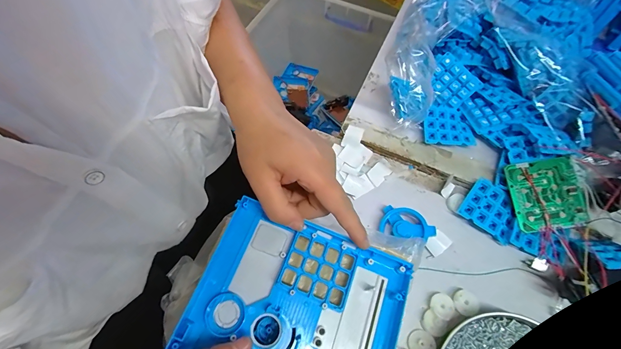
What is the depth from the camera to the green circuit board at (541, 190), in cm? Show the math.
Opposite edges: (511, 201), (583, 189)
Physical size across the line of sight ~ 7.6 cm
Size in the image = sqrt((583 - 511)**2 + (201 - 189)**2) = 73 px
Focal length ~ 290 px
Depth = focal length * physical size / size in the image = 290 * 7.6 / 73 = 30.2 cm
